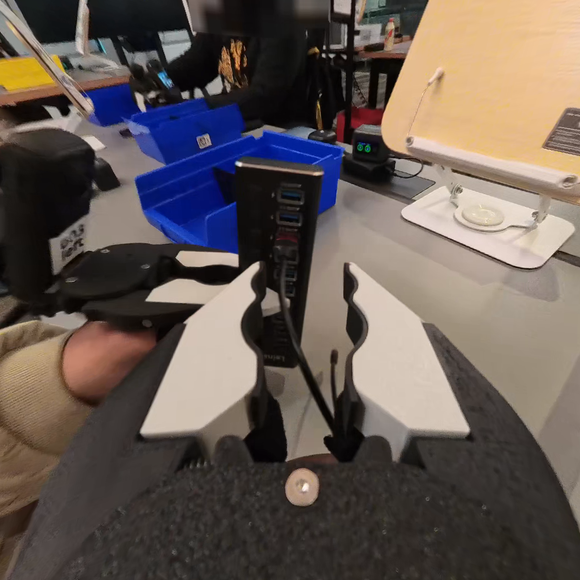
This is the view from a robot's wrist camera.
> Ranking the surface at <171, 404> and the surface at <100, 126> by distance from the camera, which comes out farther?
surface at <100, 126>
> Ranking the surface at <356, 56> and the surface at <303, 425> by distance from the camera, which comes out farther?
surface at <356, 56>
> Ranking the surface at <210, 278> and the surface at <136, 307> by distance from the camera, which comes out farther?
surface at <210, 278>
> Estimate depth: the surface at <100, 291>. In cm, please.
18.3
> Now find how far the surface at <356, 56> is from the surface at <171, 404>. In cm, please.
302.0
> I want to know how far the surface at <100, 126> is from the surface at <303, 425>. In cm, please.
153.2
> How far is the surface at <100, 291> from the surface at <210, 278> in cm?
7.3
